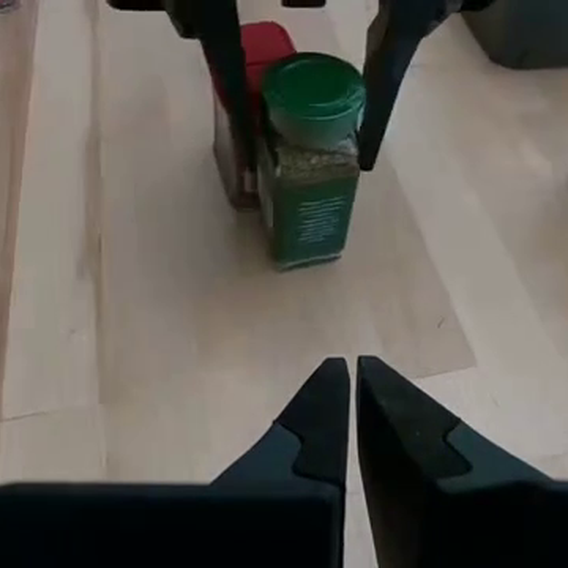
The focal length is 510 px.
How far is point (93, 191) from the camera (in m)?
0.314
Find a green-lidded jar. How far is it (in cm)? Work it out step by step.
Location: (313, 84)
Edges: (265, 100), (365, 100)
Size in pixels = 365 - 265 = 100 px
Real size ~ 4.1 cm
Distance = focal length * real size / size in pixels = 510 * 4.1 / 100 = 20.9 cm
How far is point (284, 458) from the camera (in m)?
0.063
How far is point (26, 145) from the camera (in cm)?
33.0
